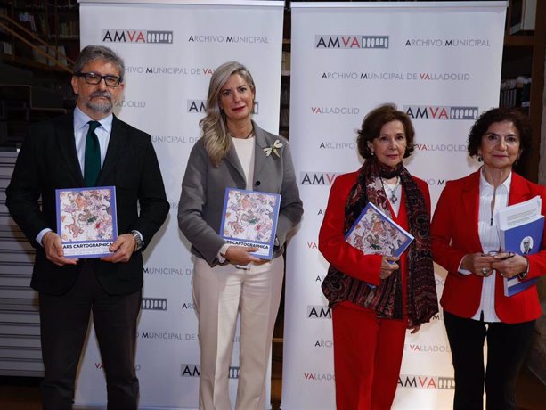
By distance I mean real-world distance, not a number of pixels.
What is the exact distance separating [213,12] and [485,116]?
1.70 meters

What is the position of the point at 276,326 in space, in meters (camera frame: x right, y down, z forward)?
(0.04, 1.19, 5.04)

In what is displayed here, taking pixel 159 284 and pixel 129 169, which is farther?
pixel 159 284

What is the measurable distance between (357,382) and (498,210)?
976 millimetres

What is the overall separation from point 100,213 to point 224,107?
74cm

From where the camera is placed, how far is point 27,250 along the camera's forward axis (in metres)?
3.44

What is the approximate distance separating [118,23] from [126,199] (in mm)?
1367

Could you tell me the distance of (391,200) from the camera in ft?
7.60

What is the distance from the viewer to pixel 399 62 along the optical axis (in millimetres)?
3072

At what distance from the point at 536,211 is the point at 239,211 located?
1.28m

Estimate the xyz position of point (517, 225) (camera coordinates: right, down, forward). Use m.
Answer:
(1.01, 0.09, 2.11)

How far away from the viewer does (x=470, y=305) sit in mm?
2207

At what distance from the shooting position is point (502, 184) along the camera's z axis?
7.46 feet

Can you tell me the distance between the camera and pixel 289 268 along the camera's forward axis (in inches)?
127

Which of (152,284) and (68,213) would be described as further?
(152,284)

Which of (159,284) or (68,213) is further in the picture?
(159,284)

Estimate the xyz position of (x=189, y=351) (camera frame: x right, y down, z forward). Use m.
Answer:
(-0.52, 0.92, 3.25)

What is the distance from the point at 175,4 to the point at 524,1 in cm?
279

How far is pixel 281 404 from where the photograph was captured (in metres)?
3.27

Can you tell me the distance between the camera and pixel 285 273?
3.31 meters

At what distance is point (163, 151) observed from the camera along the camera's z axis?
3144 mm
